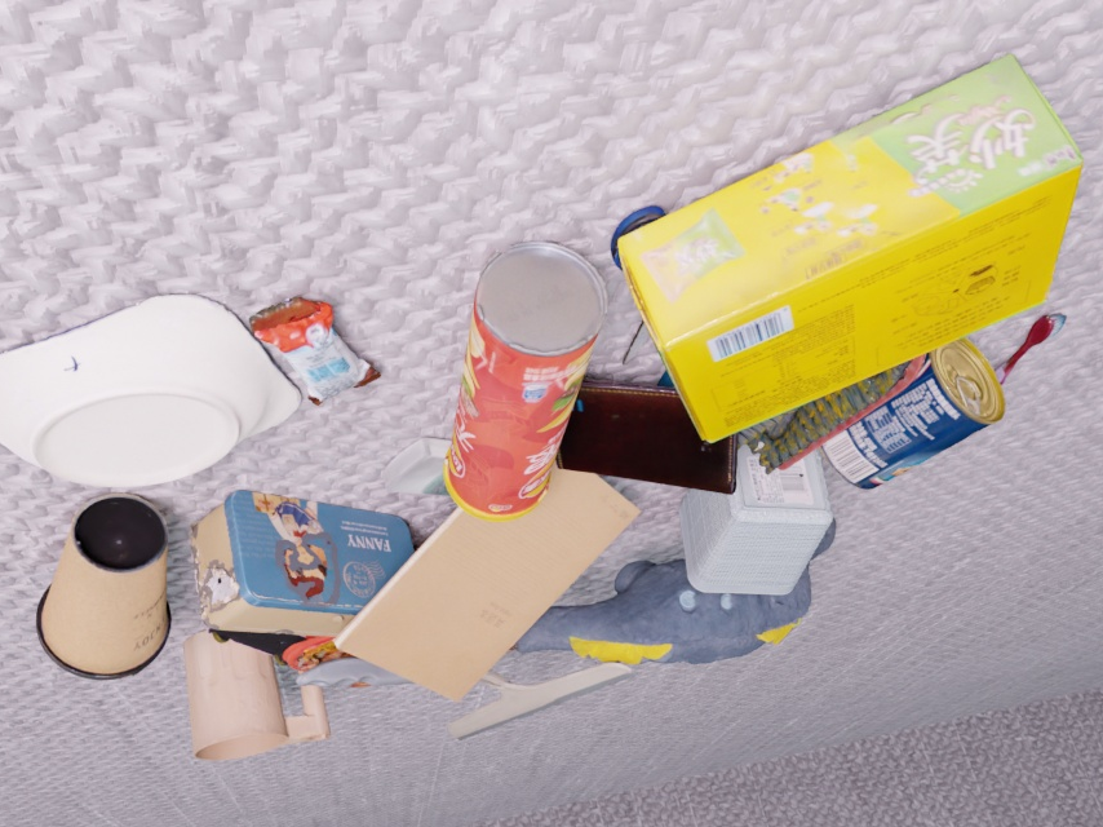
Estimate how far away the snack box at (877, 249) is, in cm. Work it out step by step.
Opposite edges: (657, 349), (1080, 152)
True size ≈ 24.6 cm
Size in pixels = √((1080 - 657)² + (349 - 152)²) = 467 px
Focal length ≈ 1190 px
Depth = focal length × true size / size in pixels = 1190 × 24.6 / 467 = 62.7 cm
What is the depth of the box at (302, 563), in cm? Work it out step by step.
Opposite edges: (191, 533), (414, 550)
True size ≈ 16.3 cm
Size in pixels = √((414 - 191)² + (550 - 533)²) = 224 px
Depth = focal length × true size / size in pixels = 1190 × 16.3 / 224 = 86.6 cm
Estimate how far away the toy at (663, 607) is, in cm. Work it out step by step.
Opposite edges: (545, 613), (807, 613)
True size ≈ 22.6 cm
Size in pixels = 807 - 545 = 262 px
Depth = focal length × true size / size in pixels = 1190 × 22.6 / 262 = 102.6 cm
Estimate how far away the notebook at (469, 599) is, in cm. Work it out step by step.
Opposite edges: (591, 473), (395, 675)
True size ≈ 20.7 cm
Size in pixels = √((591 - 395)² + (675 - 473)²) = 281 px
Depth = focal length × true size / size in pixels = 1190 × 20.7 / 281 = 87.7 cm
